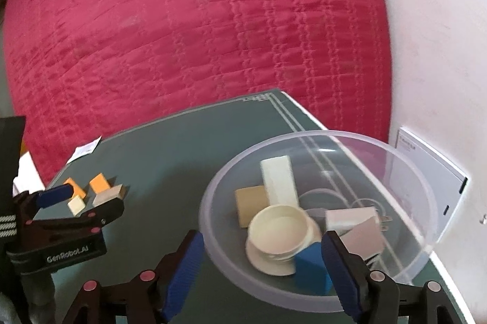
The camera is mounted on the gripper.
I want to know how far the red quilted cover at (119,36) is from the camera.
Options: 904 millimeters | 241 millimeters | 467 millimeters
467 millimeters
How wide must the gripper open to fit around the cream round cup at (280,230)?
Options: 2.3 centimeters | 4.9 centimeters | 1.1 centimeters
4.9 centimeters
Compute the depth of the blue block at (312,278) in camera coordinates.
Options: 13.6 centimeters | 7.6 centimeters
13.6 centimeters
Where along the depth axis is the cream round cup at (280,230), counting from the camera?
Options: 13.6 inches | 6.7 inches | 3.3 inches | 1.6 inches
6.7 inches
